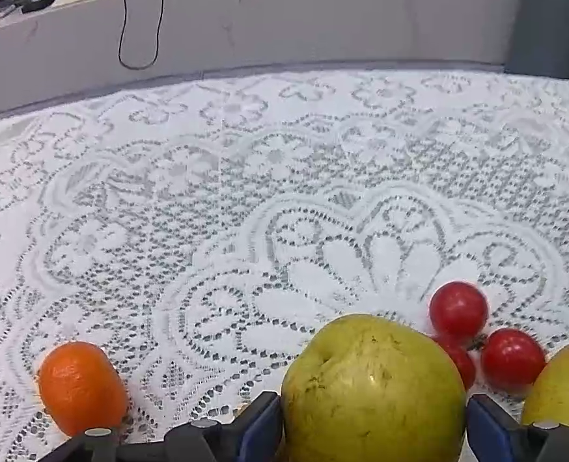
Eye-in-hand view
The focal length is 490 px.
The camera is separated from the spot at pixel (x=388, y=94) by 436 millimetres.
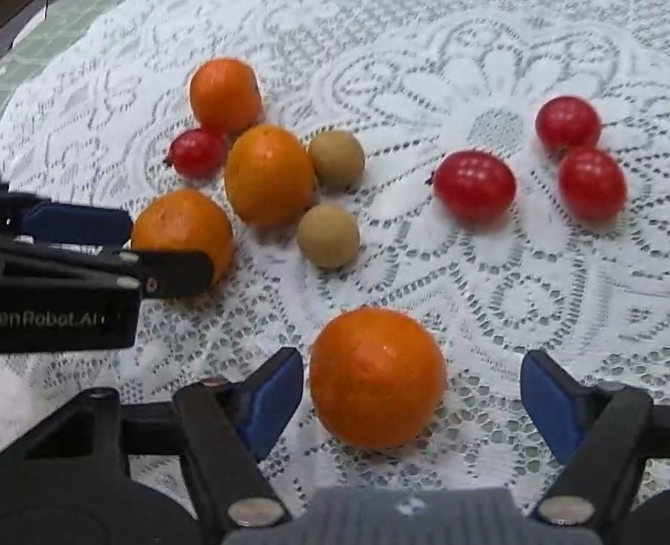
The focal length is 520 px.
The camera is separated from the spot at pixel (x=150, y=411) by 96 millimetres.
